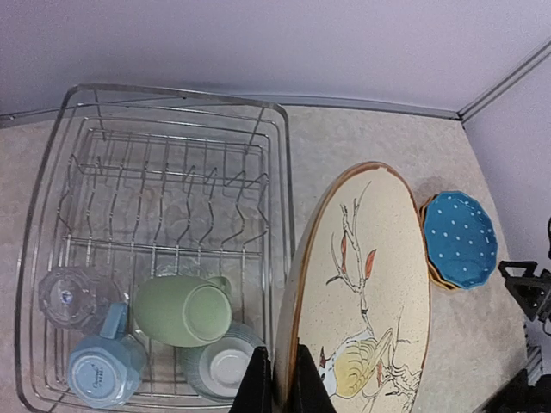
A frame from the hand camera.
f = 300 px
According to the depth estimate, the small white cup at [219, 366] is 11.5 inches from the camera.
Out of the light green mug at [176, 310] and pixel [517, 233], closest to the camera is the light green mug at [176, 310].
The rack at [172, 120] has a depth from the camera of 18.5 inches.
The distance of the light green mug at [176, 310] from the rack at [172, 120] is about 12.9 inches.
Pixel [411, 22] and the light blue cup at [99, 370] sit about 25.2 inches from each other.
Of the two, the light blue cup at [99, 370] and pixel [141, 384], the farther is pixel [141, 384].
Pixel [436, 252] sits 19.6 inches from the camera.
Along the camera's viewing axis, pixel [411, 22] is 16.6 inches out.
